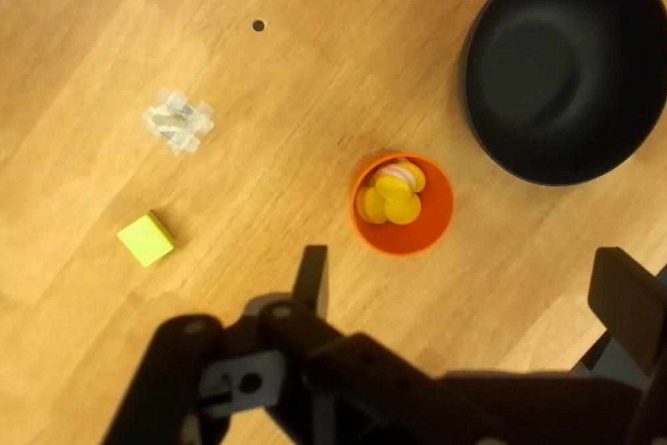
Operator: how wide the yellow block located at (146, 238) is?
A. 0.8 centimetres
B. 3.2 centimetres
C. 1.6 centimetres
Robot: B. 3.2 centimetres
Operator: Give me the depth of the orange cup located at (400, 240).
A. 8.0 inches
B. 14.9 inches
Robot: B. 14.9 inches
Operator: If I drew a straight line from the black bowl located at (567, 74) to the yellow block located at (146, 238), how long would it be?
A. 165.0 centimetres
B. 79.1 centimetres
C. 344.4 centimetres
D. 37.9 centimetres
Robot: D. 37.9 centimetres
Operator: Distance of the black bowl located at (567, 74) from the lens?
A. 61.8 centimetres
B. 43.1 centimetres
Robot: B. 43.1 centimetres
